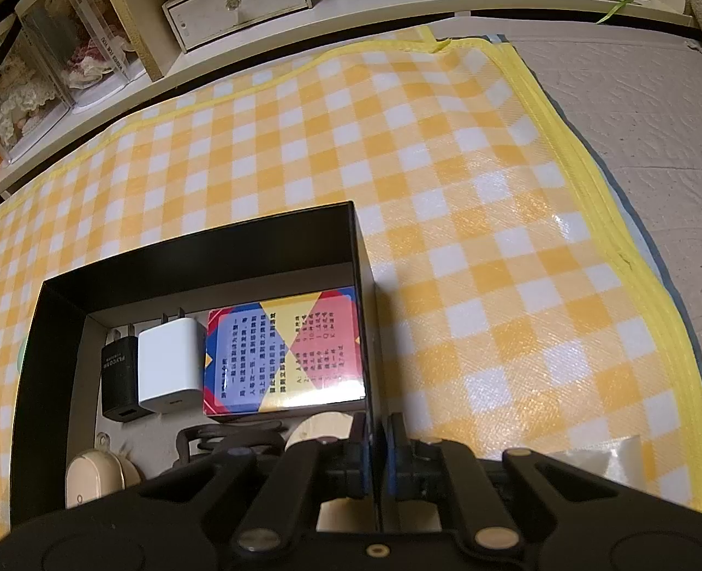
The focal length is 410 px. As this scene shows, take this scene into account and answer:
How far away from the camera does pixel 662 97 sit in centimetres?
27.9

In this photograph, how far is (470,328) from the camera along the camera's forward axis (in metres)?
0.192

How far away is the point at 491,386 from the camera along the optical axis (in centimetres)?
17.5

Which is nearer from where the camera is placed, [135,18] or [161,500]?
[161,500]

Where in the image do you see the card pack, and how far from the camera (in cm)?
(285,357), 19.2 cm

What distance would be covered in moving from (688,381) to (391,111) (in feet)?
0.821

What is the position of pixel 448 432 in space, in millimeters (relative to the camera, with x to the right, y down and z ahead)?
(44, 66, 171)

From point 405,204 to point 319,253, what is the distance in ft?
0.233

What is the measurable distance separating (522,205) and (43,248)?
39.8cm

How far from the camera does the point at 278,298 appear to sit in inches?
8.48

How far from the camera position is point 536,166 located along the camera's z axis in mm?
226

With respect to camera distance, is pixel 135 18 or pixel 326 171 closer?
pixel 326 171

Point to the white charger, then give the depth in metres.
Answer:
(170, 369), 0.196 metres

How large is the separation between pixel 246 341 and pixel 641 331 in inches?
7.70

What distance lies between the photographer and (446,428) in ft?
0.565

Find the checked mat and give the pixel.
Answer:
(481, 188)

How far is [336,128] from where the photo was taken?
281 millimetres

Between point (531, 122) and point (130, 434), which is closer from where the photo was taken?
point (130, 434)

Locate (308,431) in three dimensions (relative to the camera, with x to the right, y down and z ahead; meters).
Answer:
(-0.019, 0.061, 0.163)

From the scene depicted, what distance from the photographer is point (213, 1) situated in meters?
0.382

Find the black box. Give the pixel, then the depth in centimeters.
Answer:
(193, 264), 20.0 centimeters
